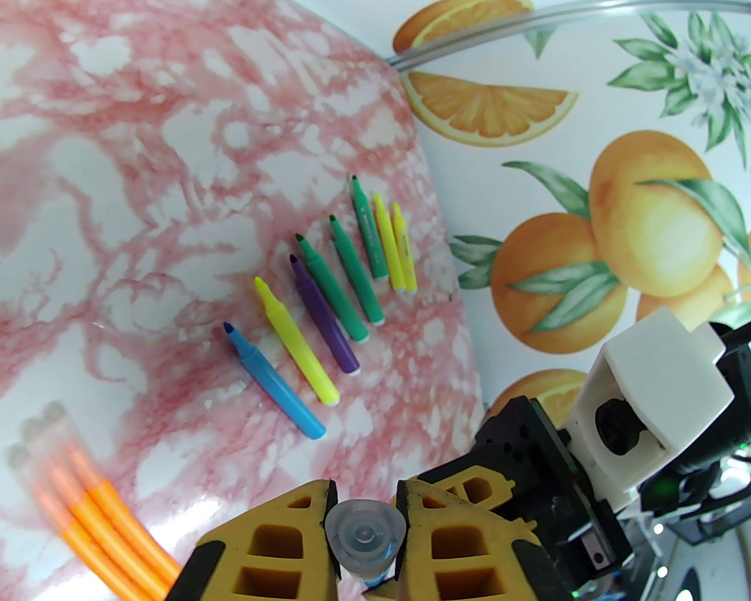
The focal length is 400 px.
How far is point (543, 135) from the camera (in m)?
0.622
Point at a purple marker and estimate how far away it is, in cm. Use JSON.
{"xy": [308, 291], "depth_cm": 32.4}
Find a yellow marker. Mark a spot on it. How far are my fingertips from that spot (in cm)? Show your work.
Where the fingertips would meet: pixel (344, 485), depth ≈ 9.2 cm
Yellow marker: pixel (382, 216), depth ≈ 46.1 cm
Ahead = object depth - fingertip depth = 46.1 - 9.2 = 36.9 cm
Right of the fingertips ≈ 2.5 cm
Down from the fingertips ≈ -14.7 cm
Total distance = √(ahead² + right² + down²) = √(36.9² + 2.5² + (-14.7)²) = 39.8 cm
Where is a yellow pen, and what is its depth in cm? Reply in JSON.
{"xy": [277, 314], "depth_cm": 28.4}
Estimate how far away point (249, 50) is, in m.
0.310
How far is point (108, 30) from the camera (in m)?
0.175
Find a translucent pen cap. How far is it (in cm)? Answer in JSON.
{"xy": [366, 530], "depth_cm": 6.8}
